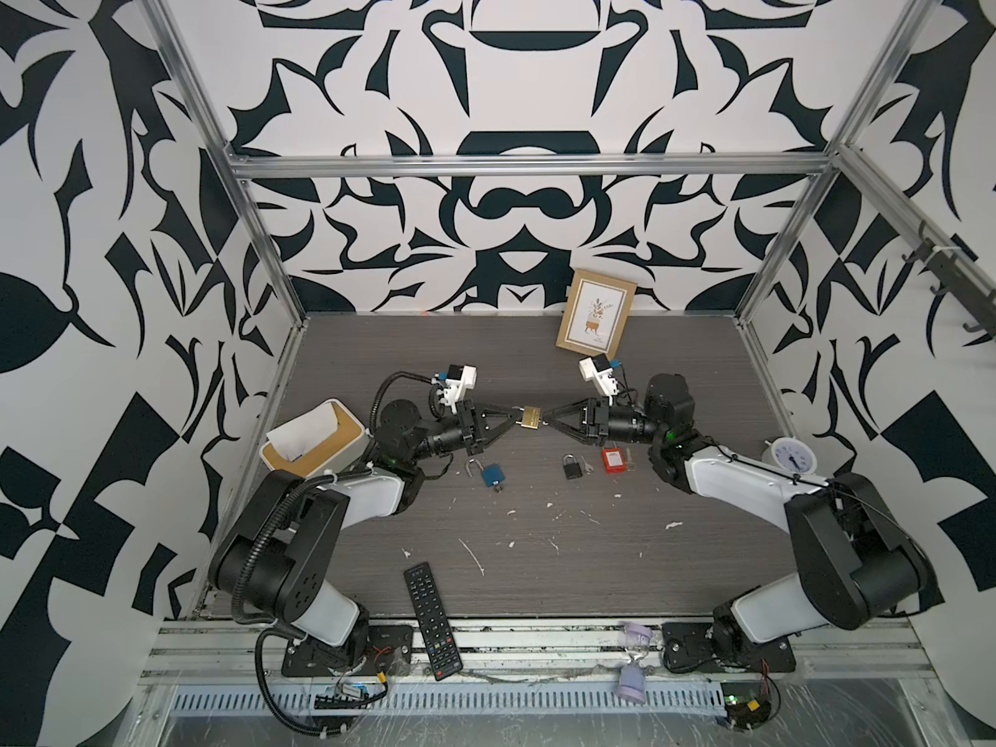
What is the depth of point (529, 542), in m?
0.87
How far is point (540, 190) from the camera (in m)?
1.02
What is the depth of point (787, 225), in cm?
107.0
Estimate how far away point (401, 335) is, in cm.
123.4
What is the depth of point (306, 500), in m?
0.51
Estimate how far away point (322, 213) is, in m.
1.06
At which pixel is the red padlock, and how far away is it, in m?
(614, 460), 0.961 m
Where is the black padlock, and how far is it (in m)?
(572, 468), 0.963 m
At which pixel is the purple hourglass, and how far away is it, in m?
(630, 688), 0.699 m
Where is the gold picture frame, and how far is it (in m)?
(596, 312), 1.118 m
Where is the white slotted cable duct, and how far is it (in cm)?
(502, 701), 71.6 cm
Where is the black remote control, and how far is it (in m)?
(442, 652), 0.742 m
